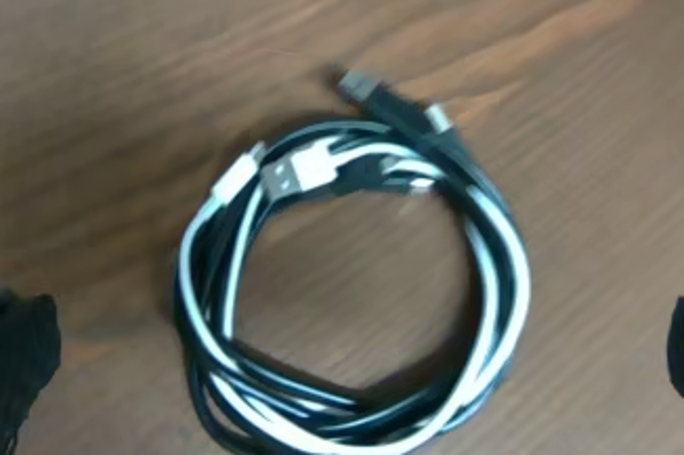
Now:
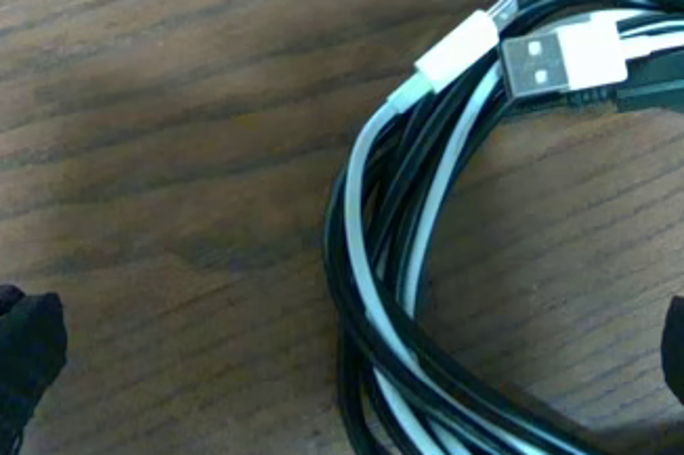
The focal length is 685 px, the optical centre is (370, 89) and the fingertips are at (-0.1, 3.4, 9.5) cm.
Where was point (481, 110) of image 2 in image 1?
[255, 211]
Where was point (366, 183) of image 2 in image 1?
[191, 267]
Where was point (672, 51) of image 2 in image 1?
[360, 158]
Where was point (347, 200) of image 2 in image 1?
[181, 278]
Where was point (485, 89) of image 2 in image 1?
[256, 198]
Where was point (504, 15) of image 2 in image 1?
[259, 155]
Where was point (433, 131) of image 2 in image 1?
[228, 228]
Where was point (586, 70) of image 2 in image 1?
[311, 177]
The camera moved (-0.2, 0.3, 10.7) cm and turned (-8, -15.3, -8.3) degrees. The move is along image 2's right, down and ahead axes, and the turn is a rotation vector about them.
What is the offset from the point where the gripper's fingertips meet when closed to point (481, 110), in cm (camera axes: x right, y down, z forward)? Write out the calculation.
In image 1: (255, 211)
Lens distortion: small
Corrected for the turn = (255, 211) rotated by (8, 15.3, 8.3) degrees = (430, 109)
Parallax in x = 430 − 481 = -51 px
Pixels from centre = 430 − 370 = 60 px
Depth = (focal length × move right − pixels from centre × move ahead) / parallax = (685 × (-0.2) − 60 × 10.7) / (-51) = (-137 − 642) / (-51) = -779 / (-51) = 15.3 cm
Right of the camera = (x − centre x) × depth / focal length = (481 − 370) × 15.3 / 685 = 2.5 cm
Down from the camera = (y − centre y) × depth / focal length = (110 − 89) × 15.3 / 685 = 0.5 cm
Offset = (right, down, depth) − fingertips = (2.5, 0.5, 15.3) − (-0.1, 3.4, 9.5) = (2.6, -2.9, 5.8) cm
Between the fingers? no
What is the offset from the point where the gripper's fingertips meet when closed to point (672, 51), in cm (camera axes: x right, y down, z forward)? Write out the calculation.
In image 1: (360, 158)
Lens distortion: small
Corrected for the turn = (360, 158) rotated by (8, 15.3, 8.3) degrees = (543, 74)
Parallax in x = 543 − 672 = -129 px
Pixels from centre = 543 − 370 = 173 px
Depth = (focal length × move right − pixels from centre × move ahead) / parallax = (685 × (-0.2) − 173 × 10.7) / (-129) = (-137 − 1851.1) / (-129) = -1988.1 / (-129) = 15.4 cm
Right of the camera = (x − centre x) × depth / focal length = (672 − 370) × 15.4 / 685 = 6.8 cm
Down from the camera = (y − centre y) × depth / focal length = (51 − 89) × 15.4 / 685 = -0.9 cm
Offset = (right, down, depth) − fingertips = (6.8, -0.9, 15.4) − (-0.1, 3.4, 9.5) = (6.9, -4.3, 5.9) cm
Between the fingers? no
